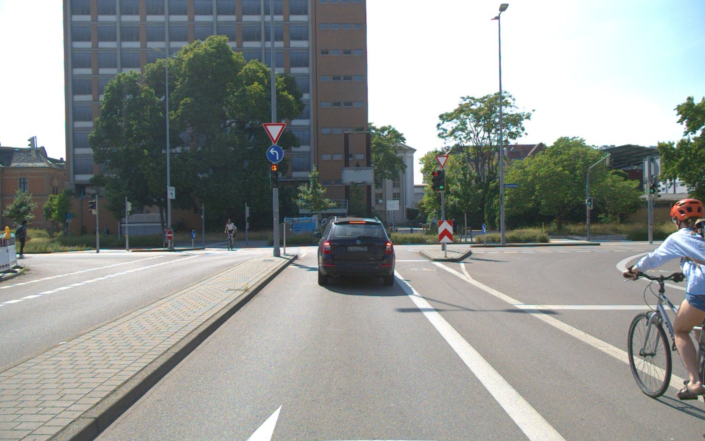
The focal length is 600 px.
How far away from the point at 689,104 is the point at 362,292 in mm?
52714

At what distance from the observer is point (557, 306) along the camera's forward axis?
34.1ft

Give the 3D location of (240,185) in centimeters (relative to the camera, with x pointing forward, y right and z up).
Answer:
(5910, -1104, 325)

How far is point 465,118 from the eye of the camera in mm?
76350

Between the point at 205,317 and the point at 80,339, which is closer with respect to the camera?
the point at 80,339

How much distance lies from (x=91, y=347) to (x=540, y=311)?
22.2 feet

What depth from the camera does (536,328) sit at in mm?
8285

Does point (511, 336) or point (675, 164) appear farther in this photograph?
point (675, 164)

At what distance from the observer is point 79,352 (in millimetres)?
6171

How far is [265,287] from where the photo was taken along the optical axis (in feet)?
41.7

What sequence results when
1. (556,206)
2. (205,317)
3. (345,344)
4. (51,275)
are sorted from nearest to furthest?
(345,344) → (205,317) → (51,275) → (556,206)

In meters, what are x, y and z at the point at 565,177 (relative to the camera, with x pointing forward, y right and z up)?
(49.39, 17.65, 3.42)

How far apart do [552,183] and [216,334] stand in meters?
46.8

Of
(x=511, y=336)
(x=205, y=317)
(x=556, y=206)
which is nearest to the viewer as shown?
(x=511, y=336)

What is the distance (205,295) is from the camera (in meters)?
10.6

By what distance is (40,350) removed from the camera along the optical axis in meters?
6.82

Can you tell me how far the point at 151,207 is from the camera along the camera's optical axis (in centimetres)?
6473

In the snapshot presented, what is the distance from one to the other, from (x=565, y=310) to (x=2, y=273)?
640 inches

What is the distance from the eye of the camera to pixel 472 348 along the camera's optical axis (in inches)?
273

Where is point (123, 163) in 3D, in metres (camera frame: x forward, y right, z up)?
(57.96, -22.08, 5.23)

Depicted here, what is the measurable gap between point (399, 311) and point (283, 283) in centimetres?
438

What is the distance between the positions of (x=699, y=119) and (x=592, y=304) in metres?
52.8

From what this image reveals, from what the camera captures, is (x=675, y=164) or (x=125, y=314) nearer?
(x=125, y=314)
